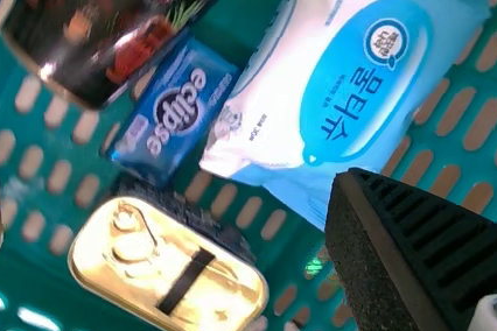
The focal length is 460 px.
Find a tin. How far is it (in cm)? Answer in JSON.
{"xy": [193, 283], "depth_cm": 23.2}
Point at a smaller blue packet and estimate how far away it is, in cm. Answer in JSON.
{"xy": [190, 85], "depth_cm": 22.9}
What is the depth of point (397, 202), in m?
0.101
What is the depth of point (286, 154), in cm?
21.5
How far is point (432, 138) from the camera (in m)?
0.212
